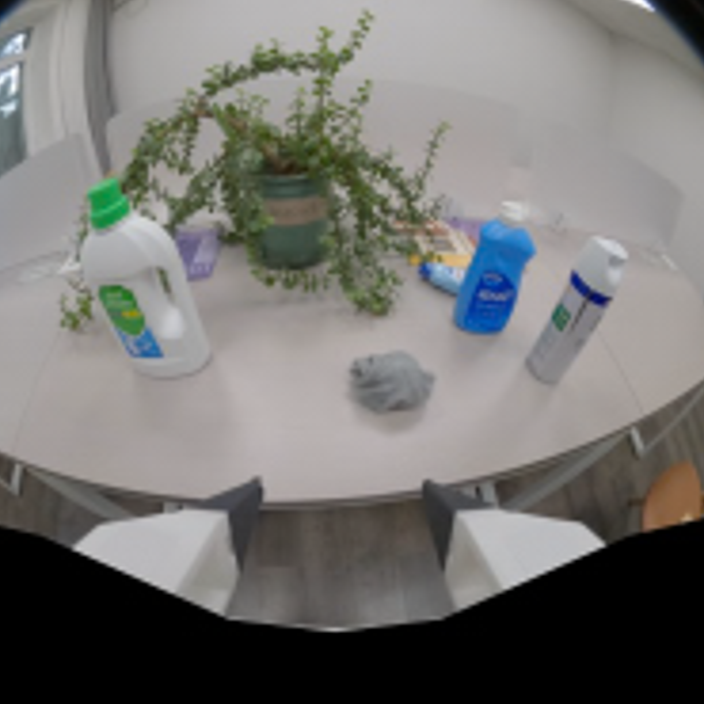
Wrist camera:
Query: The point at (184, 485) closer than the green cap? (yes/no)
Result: no
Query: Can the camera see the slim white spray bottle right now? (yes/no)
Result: yes
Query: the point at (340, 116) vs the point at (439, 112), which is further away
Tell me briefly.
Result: Farther: the point at (439, 112)
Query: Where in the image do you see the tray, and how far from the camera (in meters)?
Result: I can't spot any tray.
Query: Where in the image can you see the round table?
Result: (272, 428)
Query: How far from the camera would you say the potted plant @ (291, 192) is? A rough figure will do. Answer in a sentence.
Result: It's roughly 0.43 meters from the lens.
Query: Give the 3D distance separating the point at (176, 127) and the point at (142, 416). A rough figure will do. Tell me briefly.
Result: Around 0.41 meters, point to point.
